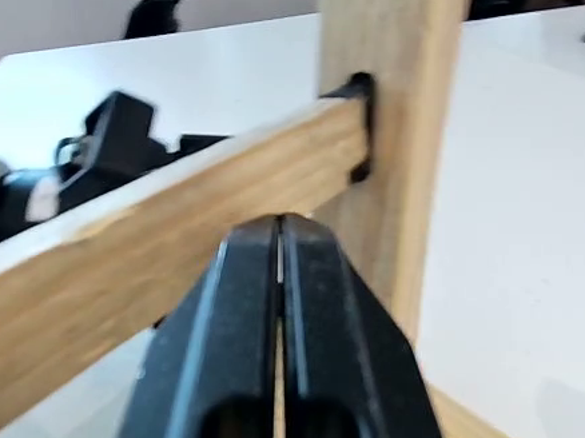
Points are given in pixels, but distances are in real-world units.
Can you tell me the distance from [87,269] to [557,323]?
0.22 m

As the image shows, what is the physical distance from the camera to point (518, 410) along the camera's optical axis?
17.3cm

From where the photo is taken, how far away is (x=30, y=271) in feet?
0.25

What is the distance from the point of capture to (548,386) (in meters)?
0.18

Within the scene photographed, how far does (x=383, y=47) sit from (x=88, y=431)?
19.7cm

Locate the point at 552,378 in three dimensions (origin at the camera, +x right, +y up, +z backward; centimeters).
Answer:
(11.2, -6.9, -18.5)

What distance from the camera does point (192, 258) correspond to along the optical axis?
100 mm

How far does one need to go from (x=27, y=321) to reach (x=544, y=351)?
0.689 ft

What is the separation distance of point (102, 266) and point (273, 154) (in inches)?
2.02

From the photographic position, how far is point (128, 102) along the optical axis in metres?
0.20

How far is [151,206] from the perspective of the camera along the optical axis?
0.291ft

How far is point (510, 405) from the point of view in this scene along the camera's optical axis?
0.575 ft

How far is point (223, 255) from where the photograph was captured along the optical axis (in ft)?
0.26

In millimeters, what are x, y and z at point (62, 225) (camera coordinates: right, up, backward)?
(-48, -1, -82)

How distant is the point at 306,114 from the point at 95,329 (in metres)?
0.08

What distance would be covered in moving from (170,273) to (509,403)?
15.7 centimetres

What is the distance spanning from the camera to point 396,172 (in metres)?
0.14

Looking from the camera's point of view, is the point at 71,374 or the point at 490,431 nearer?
the point at 71,374

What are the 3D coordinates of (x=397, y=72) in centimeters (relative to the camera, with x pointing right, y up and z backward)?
(3.2, 4.5, -12.5)
